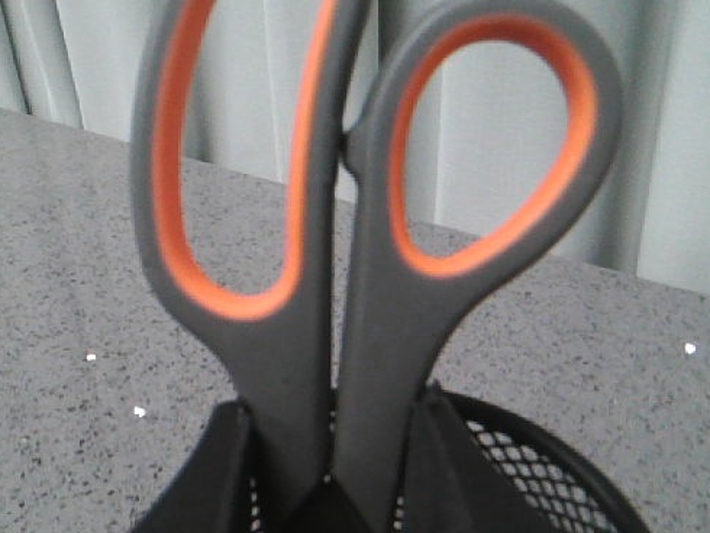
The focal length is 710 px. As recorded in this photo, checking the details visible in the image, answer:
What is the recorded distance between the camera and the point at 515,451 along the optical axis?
154mm

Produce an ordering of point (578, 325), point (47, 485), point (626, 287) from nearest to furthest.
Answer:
point (47, 485) → point (578, 325) → point (626, 287)

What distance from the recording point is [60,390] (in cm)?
29.4

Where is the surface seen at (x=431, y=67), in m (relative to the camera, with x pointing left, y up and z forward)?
(-0.012, 0.033, 0.117)

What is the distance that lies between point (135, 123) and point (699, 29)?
0.963 ft

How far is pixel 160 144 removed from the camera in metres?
0.12

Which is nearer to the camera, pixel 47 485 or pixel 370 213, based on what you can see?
pixel 370 213

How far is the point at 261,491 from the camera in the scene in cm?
12.0

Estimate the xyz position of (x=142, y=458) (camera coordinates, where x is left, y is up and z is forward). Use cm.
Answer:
(7.9, -7.2, 26.4)

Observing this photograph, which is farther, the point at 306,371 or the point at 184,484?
the point at 306,371

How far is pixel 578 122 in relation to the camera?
12.0 cm

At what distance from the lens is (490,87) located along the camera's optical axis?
14.82 inches

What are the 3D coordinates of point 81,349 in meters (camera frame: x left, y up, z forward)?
(0.123, -0.038, 0.318)

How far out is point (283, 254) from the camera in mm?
395

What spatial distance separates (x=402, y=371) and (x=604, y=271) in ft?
0.98

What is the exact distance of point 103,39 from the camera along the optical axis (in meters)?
0.51

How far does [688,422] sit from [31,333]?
0.29 metres

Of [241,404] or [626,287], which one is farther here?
[626,287]

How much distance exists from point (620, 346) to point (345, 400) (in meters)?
0.24

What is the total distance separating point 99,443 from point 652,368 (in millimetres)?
235

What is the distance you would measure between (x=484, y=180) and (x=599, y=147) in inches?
11.36

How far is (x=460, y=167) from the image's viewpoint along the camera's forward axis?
40.7 centimetres

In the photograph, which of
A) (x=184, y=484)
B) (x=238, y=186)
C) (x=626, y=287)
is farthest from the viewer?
(x=238, y=186)
